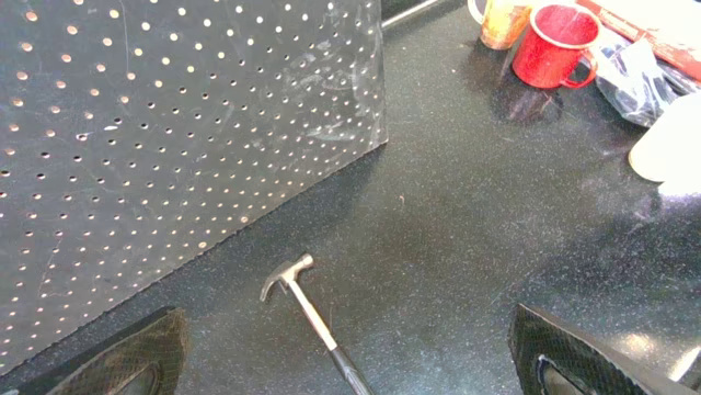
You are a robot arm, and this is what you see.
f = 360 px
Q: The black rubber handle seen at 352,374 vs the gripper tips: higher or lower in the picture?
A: In the picture, the black rubber handle seen at 352,374 appears lower than the gripper tips.
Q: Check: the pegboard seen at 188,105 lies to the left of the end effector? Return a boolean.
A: true
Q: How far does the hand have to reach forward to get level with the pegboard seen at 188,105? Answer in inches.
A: Close to 8.4 inches.
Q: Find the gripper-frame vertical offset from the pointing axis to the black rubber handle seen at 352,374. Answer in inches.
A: The gripper should go 9.2 inches down.
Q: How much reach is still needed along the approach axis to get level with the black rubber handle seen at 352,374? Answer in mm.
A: 148 millimetres forward.
